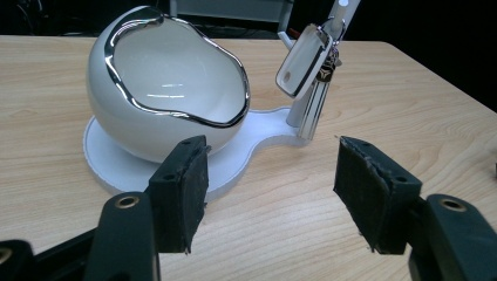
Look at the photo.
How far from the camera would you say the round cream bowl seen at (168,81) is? 26.0 centimeters
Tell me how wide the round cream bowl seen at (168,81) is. 12.1 centimeters
